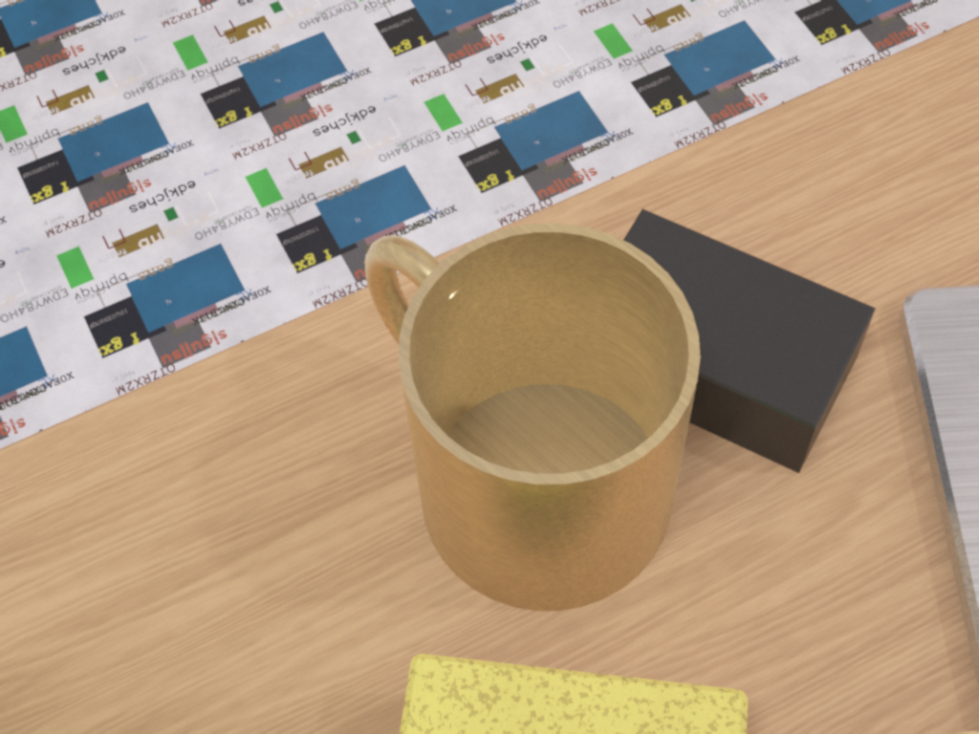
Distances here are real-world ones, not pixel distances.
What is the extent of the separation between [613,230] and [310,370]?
0.12 metres

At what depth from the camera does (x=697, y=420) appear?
49.6cm

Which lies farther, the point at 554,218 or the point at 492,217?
the point at 492,217

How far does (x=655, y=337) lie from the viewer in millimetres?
443

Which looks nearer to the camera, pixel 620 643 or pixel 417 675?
pixel 417 675

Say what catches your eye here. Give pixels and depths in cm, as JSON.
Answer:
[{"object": "box", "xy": [758, 340], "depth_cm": 47.7}]

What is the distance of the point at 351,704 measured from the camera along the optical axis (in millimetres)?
457

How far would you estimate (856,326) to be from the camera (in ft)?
1.57

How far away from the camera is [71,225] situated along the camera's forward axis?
1.31 metres

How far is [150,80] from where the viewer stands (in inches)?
54.53

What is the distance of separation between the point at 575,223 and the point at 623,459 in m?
0.17

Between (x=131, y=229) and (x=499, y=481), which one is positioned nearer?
(x=499, y=481)

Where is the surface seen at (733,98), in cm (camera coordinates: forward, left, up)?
(135.7, -22.0, 24.1)

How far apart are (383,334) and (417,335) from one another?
10.0cm

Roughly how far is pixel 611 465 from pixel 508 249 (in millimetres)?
77

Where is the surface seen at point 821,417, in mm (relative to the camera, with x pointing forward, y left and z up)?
(467, -103, -16)

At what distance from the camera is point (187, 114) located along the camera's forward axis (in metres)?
1.36

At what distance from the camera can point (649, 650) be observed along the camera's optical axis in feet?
1.52
